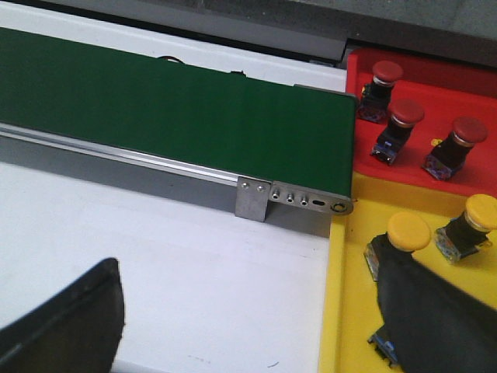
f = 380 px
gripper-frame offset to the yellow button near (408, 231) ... right by 14 cm / down by 9 cm / forward by 20 cm
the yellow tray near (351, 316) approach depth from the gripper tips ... 19 cm
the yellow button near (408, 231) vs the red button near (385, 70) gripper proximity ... the yellow button
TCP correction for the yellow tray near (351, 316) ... right by 9 cm / down by 18 cm
